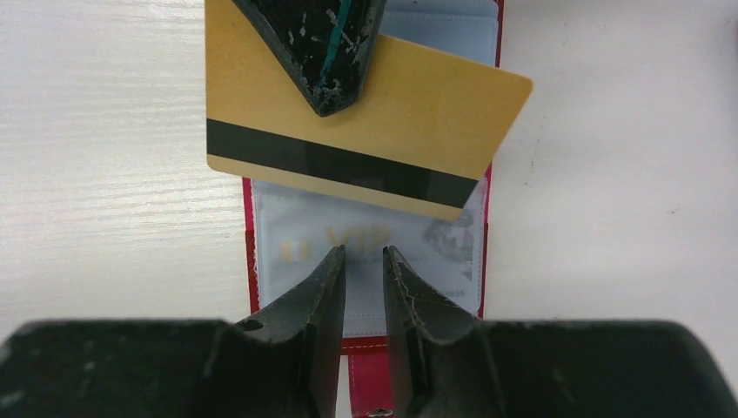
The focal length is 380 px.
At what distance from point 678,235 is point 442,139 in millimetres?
151

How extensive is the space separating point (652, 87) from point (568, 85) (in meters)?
0.041

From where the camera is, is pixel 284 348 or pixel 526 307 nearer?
pixel 284 348

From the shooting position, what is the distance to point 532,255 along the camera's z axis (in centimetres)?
17.3

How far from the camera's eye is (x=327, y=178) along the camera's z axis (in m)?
0.121

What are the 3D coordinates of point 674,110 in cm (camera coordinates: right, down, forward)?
(14.0, -4.6, 17.0)

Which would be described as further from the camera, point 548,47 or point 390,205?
point 548,47

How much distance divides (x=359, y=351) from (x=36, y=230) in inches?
5.39

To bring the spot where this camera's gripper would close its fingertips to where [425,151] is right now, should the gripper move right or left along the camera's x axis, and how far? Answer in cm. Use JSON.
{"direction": "right", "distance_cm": 1.9}

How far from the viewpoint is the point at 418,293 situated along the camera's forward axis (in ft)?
0.309

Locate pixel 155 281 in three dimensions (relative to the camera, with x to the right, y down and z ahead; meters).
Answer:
(-0.087, 0.029, 0.154)

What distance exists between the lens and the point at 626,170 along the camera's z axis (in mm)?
172

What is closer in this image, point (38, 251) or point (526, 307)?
point (38, 251)

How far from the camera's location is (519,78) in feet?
0.327

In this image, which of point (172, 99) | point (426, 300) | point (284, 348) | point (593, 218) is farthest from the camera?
point (593, 218)

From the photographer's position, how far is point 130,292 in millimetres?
153

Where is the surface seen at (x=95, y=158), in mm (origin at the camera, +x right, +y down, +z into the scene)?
(-104, -20, 143)

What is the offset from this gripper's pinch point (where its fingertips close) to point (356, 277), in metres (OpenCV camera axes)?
(-0.003, 0.010, 0.004)

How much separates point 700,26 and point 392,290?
0.183 m

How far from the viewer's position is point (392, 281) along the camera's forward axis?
109 millimetres

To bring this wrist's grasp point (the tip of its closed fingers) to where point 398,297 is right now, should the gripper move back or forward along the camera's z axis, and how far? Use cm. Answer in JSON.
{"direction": "back", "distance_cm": 5.6}

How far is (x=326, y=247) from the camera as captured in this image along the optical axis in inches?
5.88

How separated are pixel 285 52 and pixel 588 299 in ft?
0.582

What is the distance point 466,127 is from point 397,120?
2.0 centimetres

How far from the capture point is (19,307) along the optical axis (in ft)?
0.488

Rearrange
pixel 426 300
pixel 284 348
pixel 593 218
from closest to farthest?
pixel 284 348 → pixel 426 300 → pixel 593 218

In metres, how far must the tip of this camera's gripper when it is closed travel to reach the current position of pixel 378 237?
0.009
